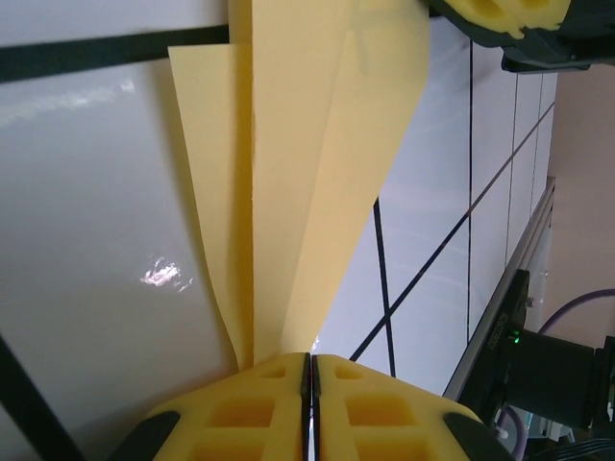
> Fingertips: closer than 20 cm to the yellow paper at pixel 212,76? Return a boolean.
true
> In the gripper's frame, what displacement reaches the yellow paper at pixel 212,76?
1.8 cm to the left, 6.7 cm up, 0.6 cm forward
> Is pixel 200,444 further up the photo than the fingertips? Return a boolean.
false
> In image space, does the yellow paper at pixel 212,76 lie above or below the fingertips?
above
